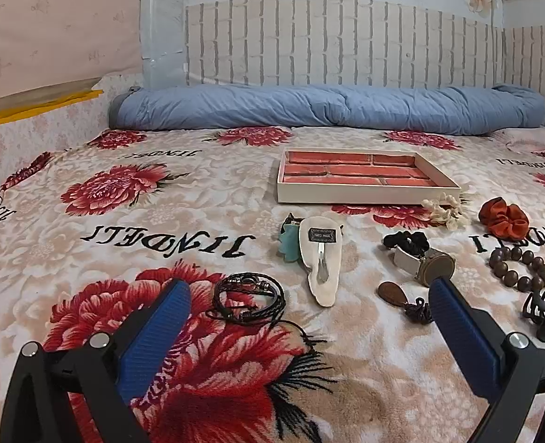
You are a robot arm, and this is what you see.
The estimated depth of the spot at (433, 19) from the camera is 1.08 m.
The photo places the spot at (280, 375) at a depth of 0.20 m.
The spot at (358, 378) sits 0.19 m from the camera.
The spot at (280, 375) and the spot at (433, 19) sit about 1.69 m from each other.
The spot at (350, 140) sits 0.86 m from the camera.
